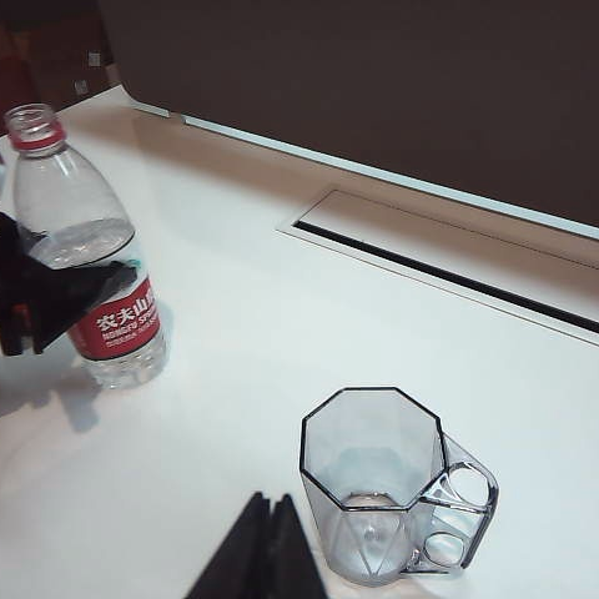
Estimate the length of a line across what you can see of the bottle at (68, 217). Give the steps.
True size ≈ 22.2 cm
Edges: (13, 108), (150, 378)
Apparent size = sqrt((150 - 13)^2 + (378 - 108)^2) = 303 px
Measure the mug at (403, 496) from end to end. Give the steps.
True size ≈ 12.0 cm
Edges: (376, 387), (422, 572)
Apparent size = sqrt((422 - 376)^2 + (572 - 387)^2) = 191 px
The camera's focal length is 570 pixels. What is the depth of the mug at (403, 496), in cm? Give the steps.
Distance from the camera = focal length * true size / apparent size = 570 * 12.0 / 191 = 35.8 cm
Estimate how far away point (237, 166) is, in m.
0.761
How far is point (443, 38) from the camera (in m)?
0.555
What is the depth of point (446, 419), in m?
0.441
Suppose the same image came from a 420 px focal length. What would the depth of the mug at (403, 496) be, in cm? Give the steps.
Distance from the camera = focal length * true size / apparent size = 420 * 12.0 / 191 = 26.4 cm
